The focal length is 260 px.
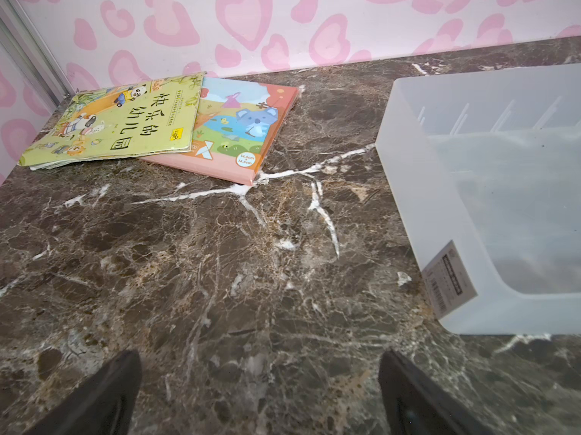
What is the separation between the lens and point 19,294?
165 millimetres

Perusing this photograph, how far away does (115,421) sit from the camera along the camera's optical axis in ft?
0.248

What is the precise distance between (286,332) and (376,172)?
151 mm

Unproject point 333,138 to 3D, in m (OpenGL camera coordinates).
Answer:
(0.041, 0.074, -0.263)

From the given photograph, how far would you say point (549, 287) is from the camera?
17.9 cm

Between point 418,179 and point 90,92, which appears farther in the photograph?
point 90,92

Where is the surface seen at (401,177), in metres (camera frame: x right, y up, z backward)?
(0.082, 0.028, -0.204)

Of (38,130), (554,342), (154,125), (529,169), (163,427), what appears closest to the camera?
(163,427)

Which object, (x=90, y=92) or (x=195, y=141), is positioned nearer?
(x=195, y=141)

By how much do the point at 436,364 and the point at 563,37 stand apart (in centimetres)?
45.9

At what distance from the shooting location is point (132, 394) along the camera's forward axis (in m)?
0.085

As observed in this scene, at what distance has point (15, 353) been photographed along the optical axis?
143 millimetres

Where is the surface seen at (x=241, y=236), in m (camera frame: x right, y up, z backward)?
(-0.039, -0.014, -0.197)

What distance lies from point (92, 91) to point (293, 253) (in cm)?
36.0

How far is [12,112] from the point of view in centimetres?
28.3

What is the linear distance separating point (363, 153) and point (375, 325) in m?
0.148

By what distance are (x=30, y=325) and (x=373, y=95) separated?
14.60 inches

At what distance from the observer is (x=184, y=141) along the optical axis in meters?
0.239

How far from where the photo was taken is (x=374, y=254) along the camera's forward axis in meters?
0.190

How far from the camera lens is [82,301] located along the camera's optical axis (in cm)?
16.4

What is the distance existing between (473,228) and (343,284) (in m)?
0.077

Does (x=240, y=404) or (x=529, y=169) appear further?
(x=529, y=169)

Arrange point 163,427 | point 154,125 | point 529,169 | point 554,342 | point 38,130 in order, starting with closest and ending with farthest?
point 163,427, point 554,342, point 529,169, point 154,125, point 38,130
